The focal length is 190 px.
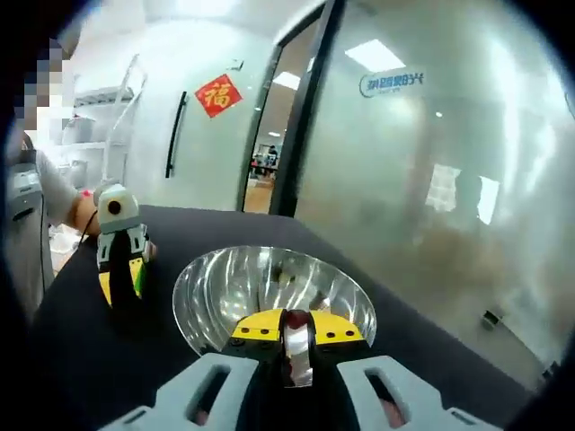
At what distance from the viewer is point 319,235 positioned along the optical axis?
0.667m

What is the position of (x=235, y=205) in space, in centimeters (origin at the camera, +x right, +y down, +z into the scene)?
(-58.7, -14.8, 175.7)

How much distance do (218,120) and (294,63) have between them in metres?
1.002

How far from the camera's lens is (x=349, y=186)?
22.13 inches

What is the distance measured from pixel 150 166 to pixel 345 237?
5.949 ft

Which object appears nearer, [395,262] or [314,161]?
[395,262]

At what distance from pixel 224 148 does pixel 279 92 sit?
31.46 inches

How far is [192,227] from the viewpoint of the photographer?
18.59 inches

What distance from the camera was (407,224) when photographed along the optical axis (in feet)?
1.287

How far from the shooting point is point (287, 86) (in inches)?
61.87

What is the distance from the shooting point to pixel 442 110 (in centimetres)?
28.2

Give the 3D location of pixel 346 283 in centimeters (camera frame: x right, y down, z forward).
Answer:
(5.9, 7.5, 21.3)

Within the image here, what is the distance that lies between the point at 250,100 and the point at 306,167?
1.227 m

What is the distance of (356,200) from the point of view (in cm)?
54.0

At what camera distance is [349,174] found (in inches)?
22.08

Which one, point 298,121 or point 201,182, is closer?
point 298,121

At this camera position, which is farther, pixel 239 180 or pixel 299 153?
pixel 239 180
